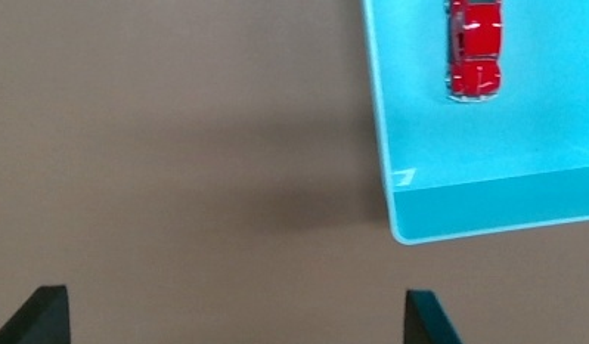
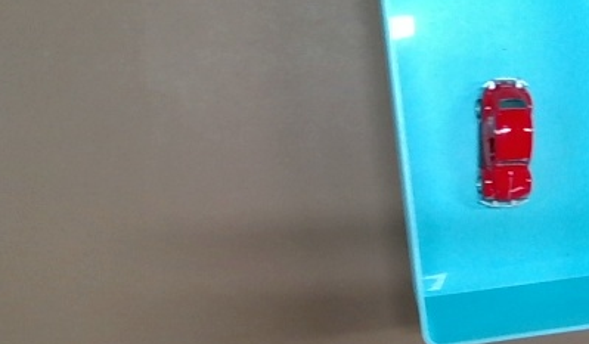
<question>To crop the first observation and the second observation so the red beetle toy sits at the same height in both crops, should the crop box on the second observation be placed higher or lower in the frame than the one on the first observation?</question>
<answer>Lower</answer>
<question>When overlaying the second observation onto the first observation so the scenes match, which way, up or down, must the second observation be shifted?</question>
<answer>Up</answer>
